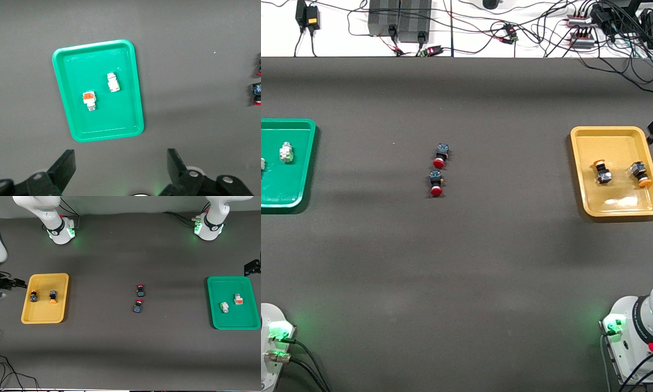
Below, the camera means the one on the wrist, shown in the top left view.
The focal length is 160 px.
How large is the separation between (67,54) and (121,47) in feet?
0.583

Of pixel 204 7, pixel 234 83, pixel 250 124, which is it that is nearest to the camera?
pixel 204 7

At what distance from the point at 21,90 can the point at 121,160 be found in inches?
17.73

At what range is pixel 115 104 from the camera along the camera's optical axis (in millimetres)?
567

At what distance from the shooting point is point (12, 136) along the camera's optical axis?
59.8 cm

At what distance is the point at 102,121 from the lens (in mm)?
585

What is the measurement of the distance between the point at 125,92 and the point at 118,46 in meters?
0.154

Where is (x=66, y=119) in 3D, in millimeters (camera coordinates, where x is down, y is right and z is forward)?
(73, -243, 582)

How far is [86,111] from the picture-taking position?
0.574 metres

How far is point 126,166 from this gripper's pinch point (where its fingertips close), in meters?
0.515

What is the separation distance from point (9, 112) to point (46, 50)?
27.2 cm

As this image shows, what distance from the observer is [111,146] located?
61.3 cm

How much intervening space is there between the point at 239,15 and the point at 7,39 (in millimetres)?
741

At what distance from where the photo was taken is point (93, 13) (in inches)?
19.25

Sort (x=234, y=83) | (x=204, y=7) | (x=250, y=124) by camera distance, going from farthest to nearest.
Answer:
(x=250, y=124) → (x=234, y=83) → (x=204, y=7)

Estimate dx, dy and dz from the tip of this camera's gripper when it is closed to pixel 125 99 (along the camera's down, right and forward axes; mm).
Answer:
(-63, -14, 398)

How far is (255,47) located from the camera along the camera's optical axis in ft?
1.700

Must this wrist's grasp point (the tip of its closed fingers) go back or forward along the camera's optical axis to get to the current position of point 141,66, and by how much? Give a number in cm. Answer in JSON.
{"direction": "forward", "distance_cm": 36.8}

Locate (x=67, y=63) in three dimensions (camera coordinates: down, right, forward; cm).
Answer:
(-12.2, -21.7, 52.8)

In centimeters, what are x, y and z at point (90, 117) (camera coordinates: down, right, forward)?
(6.6, -14.9, 58.1)

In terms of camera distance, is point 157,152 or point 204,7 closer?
point 204,7

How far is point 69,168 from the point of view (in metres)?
0.137

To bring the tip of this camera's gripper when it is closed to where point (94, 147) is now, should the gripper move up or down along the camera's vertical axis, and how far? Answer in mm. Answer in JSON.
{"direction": "down", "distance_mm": 122}

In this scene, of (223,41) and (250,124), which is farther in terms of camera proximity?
(250,124)

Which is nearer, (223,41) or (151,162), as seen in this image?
(223,41)

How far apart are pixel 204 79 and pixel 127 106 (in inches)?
11.20

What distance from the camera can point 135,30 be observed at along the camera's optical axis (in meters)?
0.503
